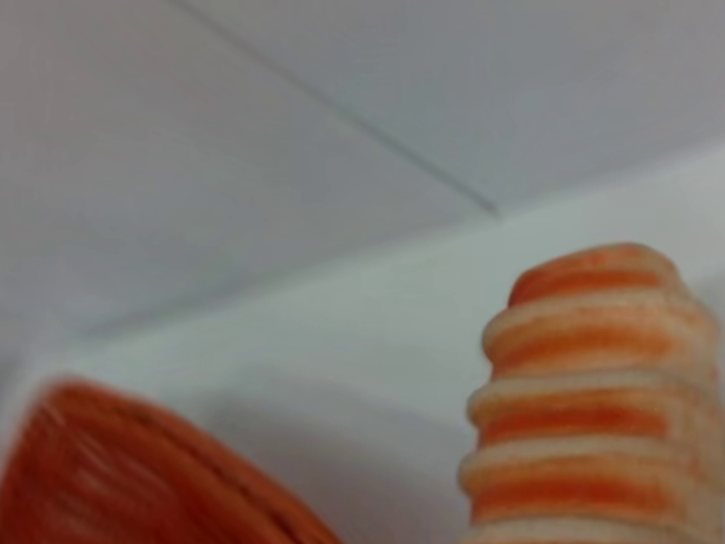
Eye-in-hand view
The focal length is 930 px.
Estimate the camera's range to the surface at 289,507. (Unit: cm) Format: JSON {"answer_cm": 27.7}
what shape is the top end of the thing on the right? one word Rounded
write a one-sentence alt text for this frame A ridged orange and cream object and a blurry reddish object in front of plain pale grey and white surfaces.
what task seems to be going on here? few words Unclear, no obvious task visible
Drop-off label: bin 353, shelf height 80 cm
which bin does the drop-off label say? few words Bin 353
